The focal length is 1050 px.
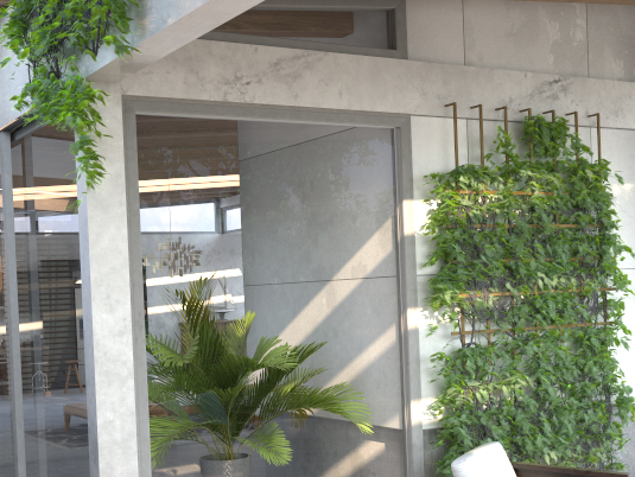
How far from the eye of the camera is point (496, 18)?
22.4 feet

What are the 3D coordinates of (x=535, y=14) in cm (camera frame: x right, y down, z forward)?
(143, -146, 699)

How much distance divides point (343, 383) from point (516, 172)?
1744 mm

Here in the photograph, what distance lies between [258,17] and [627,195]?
2.98m

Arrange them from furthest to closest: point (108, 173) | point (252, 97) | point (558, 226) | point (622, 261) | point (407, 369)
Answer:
point (622, 261) > point (558, 226) > point (407, 369) > point (252, 97) > point (108, 173)

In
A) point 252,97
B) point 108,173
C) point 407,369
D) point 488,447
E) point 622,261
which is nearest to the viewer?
point 108,173

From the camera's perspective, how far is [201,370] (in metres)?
5.63

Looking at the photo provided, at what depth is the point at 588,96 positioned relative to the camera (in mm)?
7138

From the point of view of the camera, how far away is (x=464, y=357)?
6261 millimetres

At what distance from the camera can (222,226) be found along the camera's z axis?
576 centimetres

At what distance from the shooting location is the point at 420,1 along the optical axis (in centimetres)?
652

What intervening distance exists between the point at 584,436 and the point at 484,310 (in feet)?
3.71

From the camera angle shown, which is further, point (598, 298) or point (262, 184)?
point (598, 298)

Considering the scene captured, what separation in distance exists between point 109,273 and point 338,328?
143 cm

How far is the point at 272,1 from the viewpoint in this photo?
5.97m

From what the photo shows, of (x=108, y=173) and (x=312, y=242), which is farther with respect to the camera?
(x=312, y=242)

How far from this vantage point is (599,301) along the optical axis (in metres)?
7.13

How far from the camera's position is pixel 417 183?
6416mm

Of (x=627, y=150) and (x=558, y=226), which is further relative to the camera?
(x=627, y=150)

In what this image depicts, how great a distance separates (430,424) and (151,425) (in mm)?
1797

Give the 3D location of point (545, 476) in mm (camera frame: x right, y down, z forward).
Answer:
(1229, 1281, 5580)

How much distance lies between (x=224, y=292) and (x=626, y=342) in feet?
9.28

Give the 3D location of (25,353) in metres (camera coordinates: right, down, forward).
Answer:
(-1.87, 0.74, 6.74)
